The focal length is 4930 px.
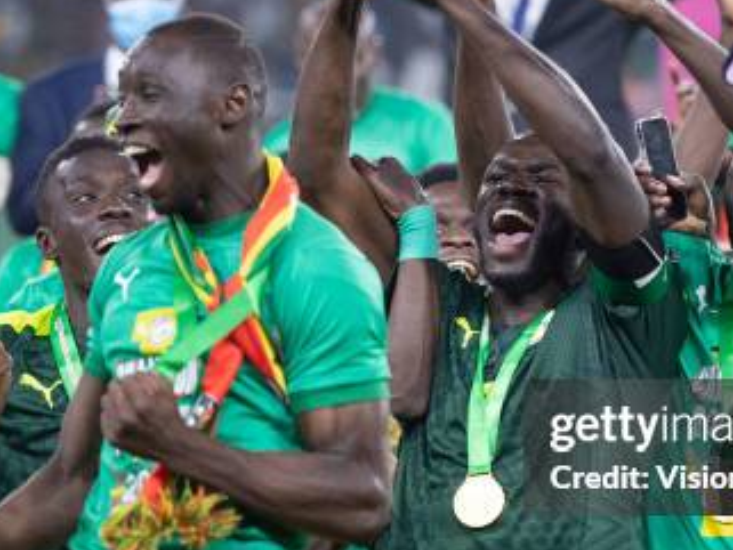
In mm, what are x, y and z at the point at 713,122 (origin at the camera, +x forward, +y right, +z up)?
(11589, 817, 360)

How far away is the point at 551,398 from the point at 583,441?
7.6 inches

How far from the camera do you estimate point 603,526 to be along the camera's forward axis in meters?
10.0

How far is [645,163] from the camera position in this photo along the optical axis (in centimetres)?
1061

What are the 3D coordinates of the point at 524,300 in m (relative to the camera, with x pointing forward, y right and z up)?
(10.50, 0.34, -0.05)

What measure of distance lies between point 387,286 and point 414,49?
1694 centimetres

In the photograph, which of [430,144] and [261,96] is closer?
[261,96]

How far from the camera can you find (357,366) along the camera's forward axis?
8.89m

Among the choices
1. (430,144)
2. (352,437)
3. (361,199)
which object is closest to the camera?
(352,437)

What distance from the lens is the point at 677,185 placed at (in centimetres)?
1046

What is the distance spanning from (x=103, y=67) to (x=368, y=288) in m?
9.27

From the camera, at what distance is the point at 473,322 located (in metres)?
10.6

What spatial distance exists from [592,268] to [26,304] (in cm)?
285

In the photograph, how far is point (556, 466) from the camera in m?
10.0

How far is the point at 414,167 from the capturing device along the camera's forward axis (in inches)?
687

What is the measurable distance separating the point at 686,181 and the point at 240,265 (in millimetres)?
2149

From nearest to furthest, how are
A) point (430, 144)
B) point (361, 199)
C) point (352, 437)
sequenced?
1. point (352, 437)
2. point (361, 199)
3. point (430, 144)

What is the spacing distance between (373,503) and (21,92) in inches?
377

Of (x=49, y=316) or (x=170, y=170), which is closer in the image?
(x=170, y=170)

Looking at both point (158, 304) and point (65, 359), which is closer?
point (158, 304)

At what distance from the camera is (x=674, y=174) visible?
34.6 ft

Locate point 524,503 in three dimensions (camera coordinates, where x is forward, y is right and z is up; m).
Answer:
(9.98, 0.32, -0.46)

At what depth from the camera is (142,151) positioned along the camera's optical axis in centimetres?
923
